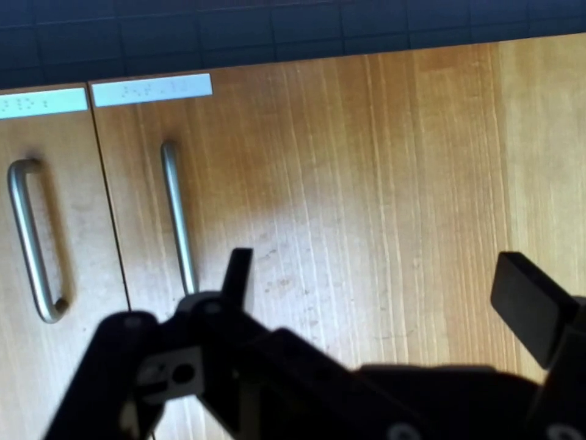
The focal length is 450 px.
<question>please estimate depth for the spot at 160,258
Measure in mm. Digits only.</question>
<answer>307</answer>
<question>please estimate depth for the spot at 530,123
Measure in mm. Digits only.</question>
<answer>359</answer>
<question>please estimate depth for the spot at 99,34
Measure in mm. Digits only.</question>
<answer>575</answer>
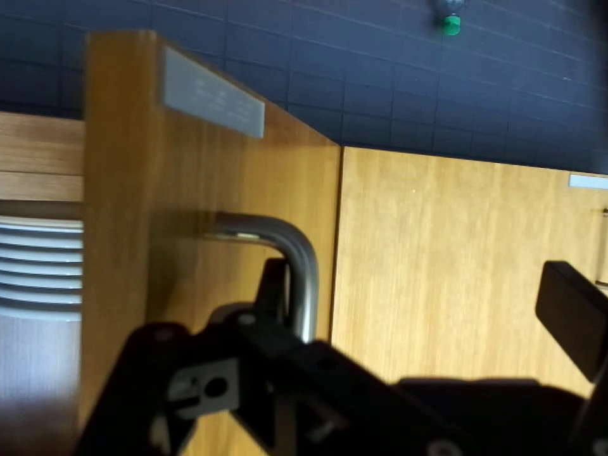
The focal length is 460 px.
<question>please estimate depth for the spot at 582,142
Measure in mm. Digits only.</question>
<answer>985</answer>
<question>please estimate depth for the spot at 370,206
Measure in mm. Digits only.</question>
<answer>420</answer>
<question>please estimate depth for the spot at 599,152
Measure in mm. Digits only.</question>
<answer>1015</answer>
